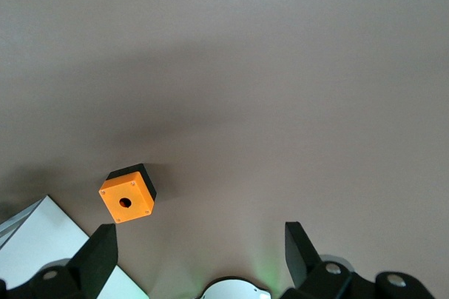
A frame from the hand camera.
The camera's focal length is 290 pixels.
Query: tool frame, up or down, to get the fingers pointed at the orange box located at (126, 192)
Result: Down
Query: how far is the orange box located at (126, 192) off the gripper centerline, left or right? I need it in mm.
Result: Left: 153mm
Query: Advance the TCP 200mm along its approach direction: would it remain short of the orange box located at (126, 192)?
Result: Yes
